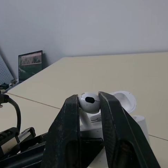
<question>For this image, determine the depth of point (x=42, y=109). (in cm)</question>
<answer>~41.8 centimetres.</answer>
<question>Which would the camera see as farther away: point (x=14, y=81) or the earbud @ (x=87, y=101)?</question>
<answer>Point (x=14, y=81).</answer>
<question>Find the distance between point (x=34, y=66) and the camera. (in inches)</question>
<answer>~38.7 inches.</answer>
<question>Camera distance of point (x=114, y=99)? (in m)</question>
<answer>~0.081 metres.</answer>
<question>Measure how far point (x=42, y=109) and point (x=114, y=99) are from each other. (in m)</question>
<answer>~0.375 metres.</answer>
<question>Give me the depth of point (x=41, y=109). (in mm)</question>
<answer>~421 millimetres.</answer>
